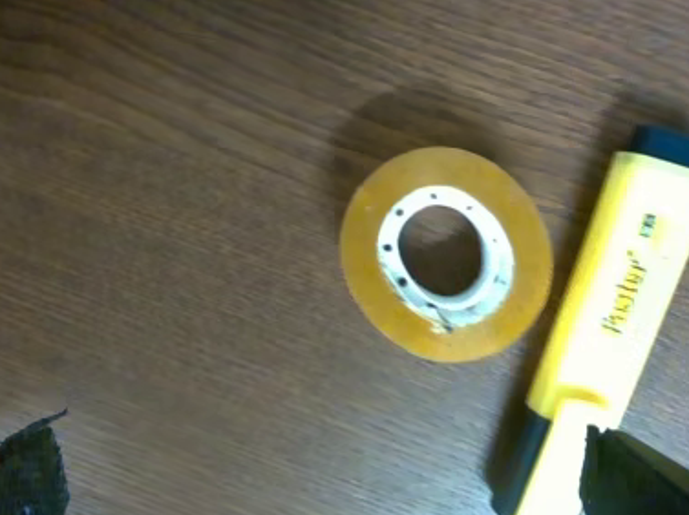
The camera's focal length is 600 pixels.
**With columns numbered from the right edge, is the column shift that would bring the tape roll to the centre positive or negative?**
Positive

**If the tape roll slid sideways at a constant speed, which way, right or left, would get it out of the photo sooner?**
Right

